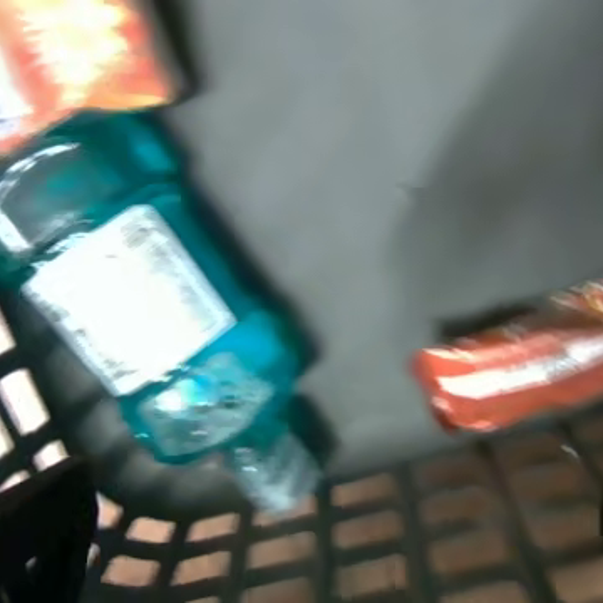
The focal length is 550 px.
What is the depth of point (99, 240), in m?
0.203
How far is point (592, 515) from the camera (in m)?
0.193
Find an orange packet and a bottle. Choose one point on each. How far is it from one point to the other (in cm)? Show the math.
Orange packet: at (30, 61), depth ≈ 18.7 cm
Bottle: at (86, 233), depth ≈ 20.2 cm
Offset in the image plane ≈ 5.9 cm
Depth offset = 20.2 - 18.7 = 1.5 cm
Distance = sqrt(offset in the image plane^2 + depth offset^2) = sqrt(5.9^2 + 1.5^2) = 6.1 cm
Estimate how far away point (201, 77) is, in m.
0.218
